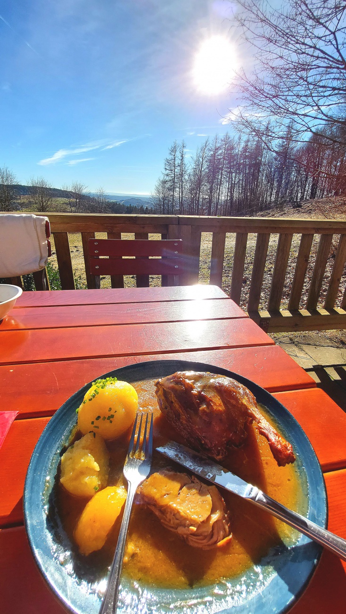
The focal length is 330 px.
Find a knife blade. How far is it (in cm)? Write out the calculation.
Position in the image: (208, 470)
Opposite edges: (161, 446), (256, 495)
Apparent span = √((256 − 161)² + (495 − 446)²) = 107 px
Physical span ≈ 10.0 cm
Depth = focal length × physical span / apparent span = 330 × 10.0 / 107 = 30.8 cm
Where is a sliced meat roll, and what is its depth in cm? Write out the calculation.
Position in the image: (187, 507)
Opposite edges: (145, 479), (229, 538)
Apparent span = √((229 − 145)² + (538 − 479)²) = 103 px
Physical span ≈ 8.4 cm
Depth = focal length × physical span / apparent span = 330 × 8.4 / 103 = 26.9 cm
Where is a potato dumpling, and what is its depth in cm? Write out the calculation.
Position in the image: (98, 519)
Opposite edges: (79, 551), (118, 486)
Apparent span = √((118 − 79)² + (551 − 486)²) = 76 px
Physical span ≈ 6.0 cm
Depth = focal length × physical span / apparent span = 330 × 6.0 / 76 = 26.1 cm
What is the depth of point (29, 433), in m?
0.399
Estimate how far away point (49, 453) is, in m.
0.327
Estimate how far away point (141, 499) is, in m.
0.286
